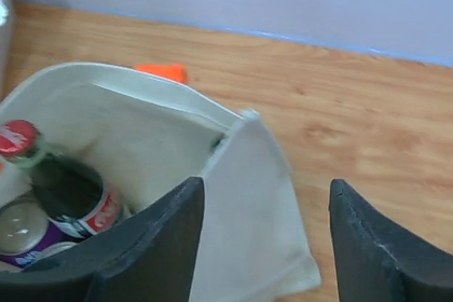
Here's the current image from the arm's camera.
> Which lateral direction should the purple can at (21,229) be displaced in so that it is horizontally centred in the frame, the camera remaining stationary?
Right
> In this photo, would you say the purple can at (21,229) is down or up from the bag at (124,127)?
Down
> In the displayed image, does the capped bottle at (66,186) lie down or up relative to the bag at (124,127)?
Down
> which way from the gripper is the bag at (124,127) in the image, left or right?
Left
